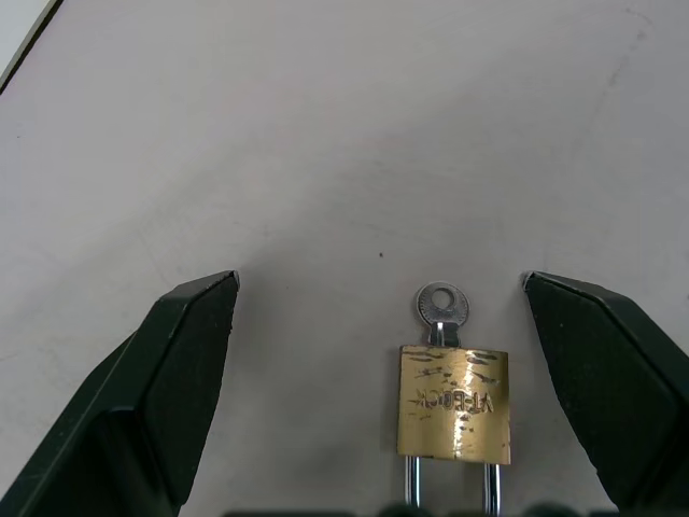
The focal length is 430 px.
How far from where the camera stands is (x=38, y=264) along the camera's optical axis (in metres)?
0.11

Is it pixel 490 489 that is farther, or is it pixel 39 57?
pixel 39 57

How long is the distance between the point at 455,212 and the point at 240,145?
61 millimetres

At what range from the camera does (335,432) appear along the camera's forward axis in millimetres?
96

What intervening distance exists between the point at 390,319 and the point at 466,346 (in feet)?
0.06

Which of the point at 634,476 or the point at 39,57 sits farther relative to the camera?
the point at 39,57

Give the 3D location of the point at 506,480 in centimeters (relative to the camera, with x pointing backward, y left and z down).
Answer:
(-9.2, -3.6, 4.8)

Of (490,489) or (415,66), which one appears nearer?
(490,489)

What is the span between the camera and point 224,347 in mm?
90

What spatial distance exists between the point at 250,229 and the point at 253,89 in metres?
0.04

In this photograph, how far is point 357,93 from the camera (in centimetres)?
11.9

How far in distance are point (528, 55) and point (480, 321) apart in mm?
77

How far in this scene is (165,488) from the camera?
6.7 centimetres

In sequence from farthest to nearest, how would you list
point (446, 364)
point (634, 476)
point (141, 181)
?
point (141, 181), point (446, 364), point (634, 476)

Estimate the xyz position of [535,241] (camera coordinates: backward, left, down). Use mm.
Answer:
(-105, -48, -5)

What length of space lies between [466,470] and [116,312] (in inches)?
3.62

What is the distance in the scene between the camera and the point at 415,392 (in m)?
0.09

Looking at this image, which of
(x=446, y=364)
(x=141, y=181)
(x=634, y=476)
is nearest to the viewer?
(x=634, y=476)

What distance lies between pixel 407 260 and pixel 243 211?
1.75 inches

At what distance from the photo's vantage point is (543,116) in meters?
0.11

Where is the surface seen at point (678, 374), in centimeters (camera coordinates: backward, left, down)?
(-6.1, -4.9, 1.7)

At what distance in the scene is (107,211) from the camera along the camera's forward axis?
11.5 centimetres

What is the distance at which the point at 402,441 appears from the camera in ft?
0.29
